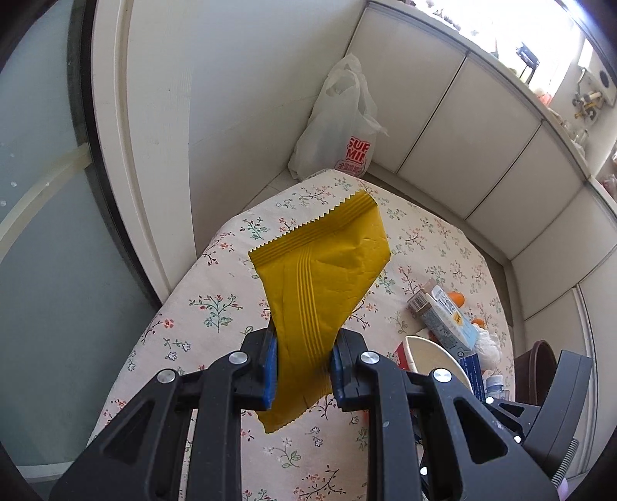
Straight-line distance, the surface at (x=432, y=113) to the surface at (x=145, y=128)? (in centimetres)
94.2 centimetres.

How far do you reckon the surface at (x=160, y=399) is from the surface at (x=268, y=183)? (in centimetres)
76.6 centimetres.

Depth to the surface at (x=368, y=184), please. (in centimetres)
48.5 centimetres.

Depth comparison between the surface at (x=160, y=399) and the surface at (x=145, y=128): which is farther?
The surface at (x=145, y=128).

